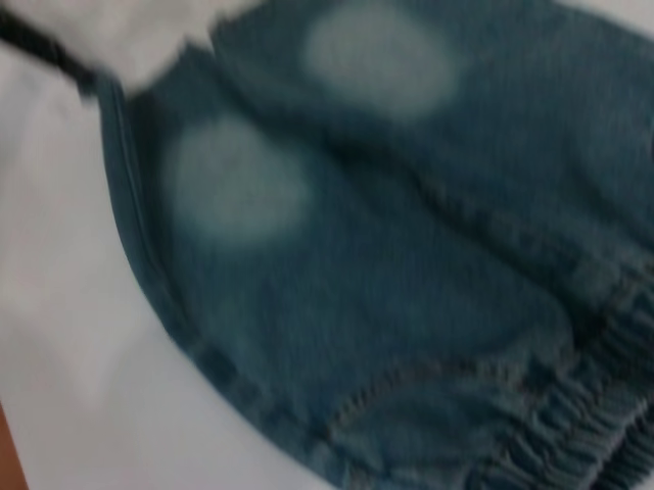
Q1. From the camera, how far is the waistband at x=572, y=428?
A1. Estimated at 284 mm.

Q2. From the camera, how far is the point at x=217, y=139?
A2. Estimated at 499 mm.

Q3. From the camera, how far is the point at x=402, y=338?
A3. Estimated at 346 mm.

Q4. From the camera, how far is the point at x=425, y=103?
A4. Estimated at 448 mm.

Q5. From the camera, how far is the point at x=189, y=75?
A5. Estimated at 562 mm.

